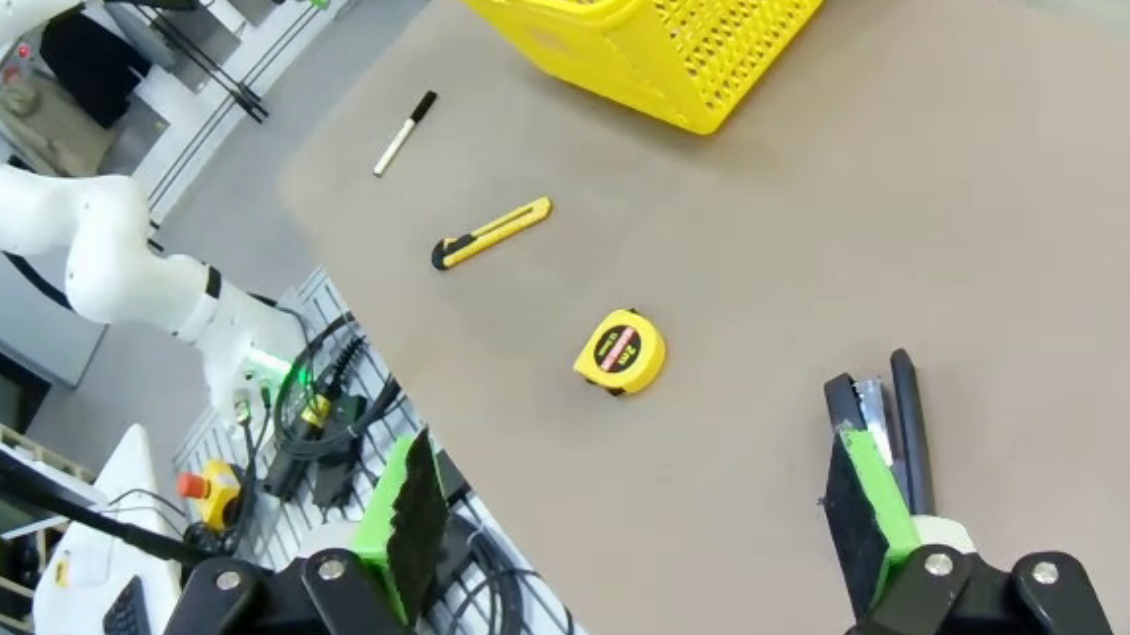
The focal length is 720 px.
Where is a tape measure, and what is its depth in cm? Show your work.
Location: (622, 355)
Opposite edges: (604, 386), (647, 320)
Size in pixels = √((647 - 604)² + (386 - 320)²) = 79 px
True size ≈ 5.7 cm
Depth = focal length × true size / size in pixels = 720 × 5.7 / 79 = 51.9 cm
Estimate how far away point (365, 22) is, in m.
3.914
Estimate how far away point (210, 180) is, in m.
3.956
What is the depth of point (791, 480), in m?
0.422
